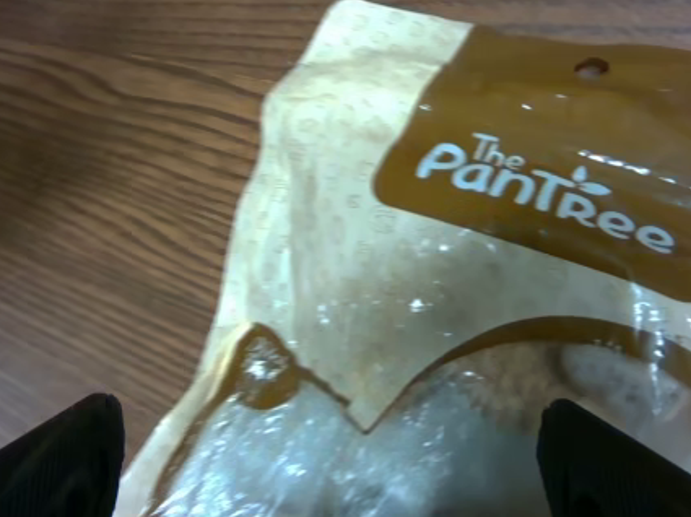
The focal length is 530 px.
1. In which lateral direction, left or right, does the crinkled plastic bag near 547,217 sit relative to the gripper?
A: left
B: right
B: right
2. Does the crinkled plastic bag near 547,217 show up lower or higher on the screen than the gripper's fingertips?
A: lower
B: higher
B: higher
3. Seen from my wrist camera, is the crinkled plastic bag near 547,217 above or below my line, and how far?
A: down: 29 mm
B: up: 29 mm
B: up: 29 mm
